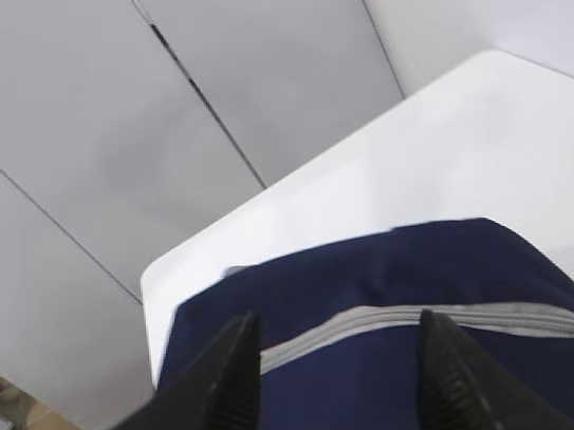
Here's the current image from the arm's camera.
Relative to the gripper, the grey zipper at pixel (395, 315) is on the right.
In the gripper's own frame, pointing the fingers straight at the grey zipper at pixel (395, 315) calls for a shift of 2.7 centimetres to the right and 5.0 centimetres down.
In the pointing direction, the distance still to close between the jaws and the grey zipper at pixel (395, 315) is 8.7 centimetres.
